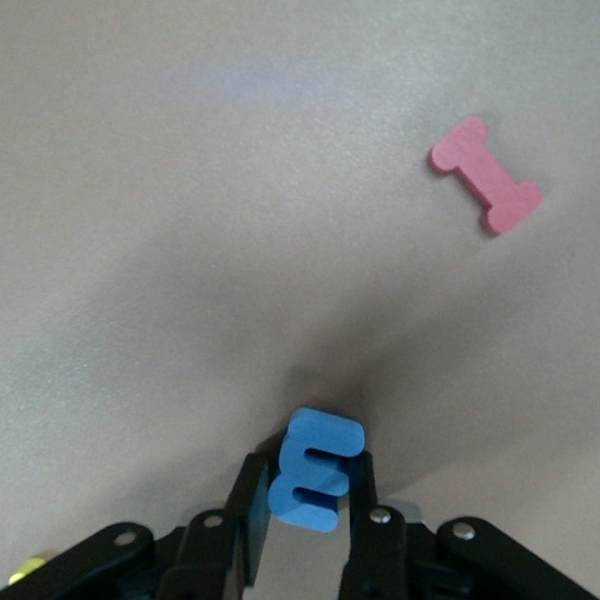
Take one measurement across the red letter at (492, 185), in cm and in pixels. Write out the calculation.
Physical size ≈ 3.2 cm
Edges: (448, 133), (523, 220)
Size in pixels = √((523 - 448)² + (220 - 133)²) = 115 px
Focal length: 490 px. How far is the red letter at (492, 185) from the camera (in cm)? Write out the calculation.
Distance = focal length × physical size / size in pixels = 490 × 3.2 / 115 = 13.6 cm
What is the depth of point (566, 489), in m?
0.16
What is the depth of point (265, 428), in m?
0.15
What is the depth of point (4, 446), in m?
0.16
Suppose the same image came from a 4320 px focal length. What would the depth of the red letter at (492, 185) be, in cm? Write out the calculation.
Distance = focal length × physical size / size in pixels = 4320 × 3.2 / 115 = 120.2 cm
